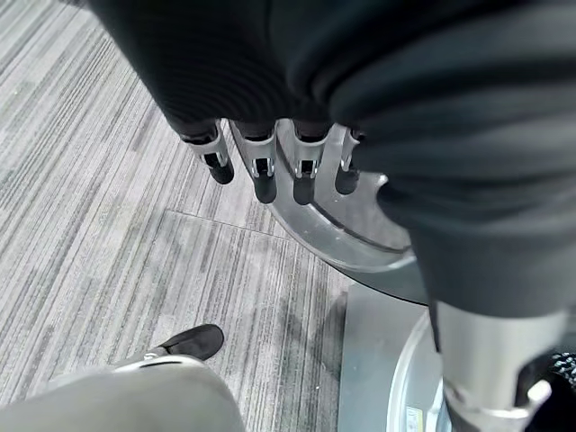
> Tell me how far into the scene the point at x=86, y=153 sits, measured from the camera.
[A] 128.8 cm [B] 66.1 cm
B
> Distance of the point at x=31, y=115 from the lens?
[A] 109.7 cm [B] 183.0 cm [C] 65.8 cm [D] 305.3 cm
C
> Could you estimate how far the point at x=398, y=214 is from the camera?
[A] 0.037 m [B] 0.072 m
B
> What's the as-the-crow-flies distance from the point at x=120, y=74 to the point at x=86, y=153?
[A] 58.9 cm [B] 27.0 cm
B
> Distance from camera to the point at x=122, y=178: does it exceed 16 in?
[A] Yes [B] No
A
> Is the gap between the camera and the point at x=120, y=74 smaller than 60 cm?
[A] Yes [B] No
B
